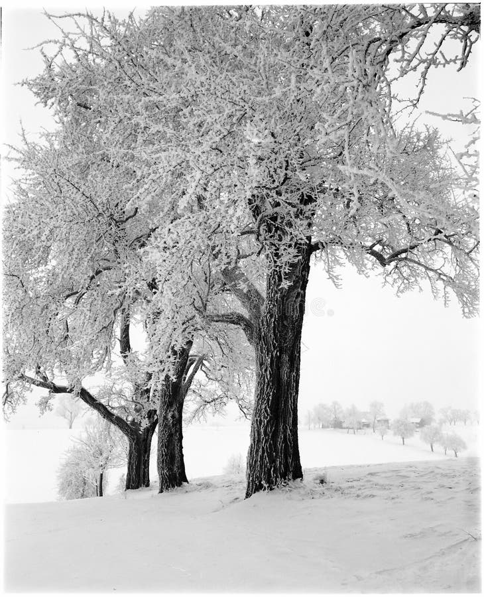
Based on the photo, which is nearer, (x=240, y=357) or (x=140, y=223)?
(x=140, y=223)

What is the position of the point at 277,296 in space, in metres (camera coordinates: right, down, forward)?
(0.42, -0.03, 6.06)

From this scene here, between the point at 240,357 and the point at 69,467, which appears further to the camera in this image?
the point at 69,467

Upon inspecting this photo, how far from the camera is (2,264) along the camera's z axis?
681 centimetres

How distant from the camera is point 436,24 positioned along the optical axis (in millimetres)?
4406

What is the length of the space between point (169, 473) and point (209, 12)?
21.1 ft

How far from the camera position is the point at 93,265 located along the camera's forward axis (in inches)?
264

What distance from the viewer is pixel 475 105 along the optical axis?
11.9ft

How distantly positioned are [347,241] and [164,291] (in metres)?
2.14

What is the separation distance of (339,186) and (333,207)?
0.59m

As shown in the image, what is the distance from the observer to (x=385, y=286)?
23.5 feet

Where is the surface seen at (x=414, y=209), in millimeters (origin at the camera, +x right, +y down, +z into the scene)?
(1184, -612, 3543)

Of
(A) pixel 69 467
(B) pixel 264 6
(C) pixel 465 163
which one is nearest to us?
(C) pixel 465 163

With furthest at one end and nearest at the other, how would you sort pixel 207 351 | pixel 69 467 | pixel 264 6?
pixel 69 467, pixel 207 351, pixel 264 6

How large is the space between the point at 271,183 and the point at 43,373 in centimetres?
586

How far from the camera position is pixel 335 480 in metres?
6.25

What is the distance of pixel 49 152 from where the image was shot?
21.8ft

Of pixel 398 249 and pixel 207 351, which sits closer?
pixel 398 249

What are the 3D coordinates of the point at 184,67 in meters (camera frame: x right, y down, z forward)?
(-0.51, -2.05, 4.59)

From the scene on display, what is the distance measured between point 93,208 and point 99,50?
1784mm

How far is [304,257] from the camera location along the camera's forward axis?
6.16 m

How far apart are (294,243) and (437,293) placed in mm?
2515

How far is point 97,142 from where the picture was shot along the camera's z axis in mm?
6945
